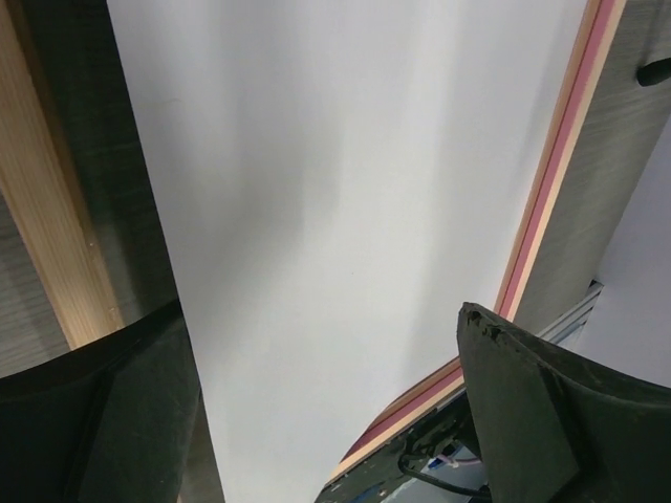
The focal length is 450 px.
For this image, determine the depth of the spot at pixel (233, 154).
Roughly 7in.

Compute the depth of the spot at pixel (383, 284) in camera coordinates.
It's about 11in away.

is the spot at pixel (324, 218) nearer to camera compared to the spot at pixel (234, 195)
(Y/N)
N

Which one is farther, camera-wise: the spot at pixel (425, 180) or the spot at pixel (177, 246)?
The spot at pixel (425, 180) is the more distant one.

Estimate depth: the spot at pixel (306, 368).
11in.

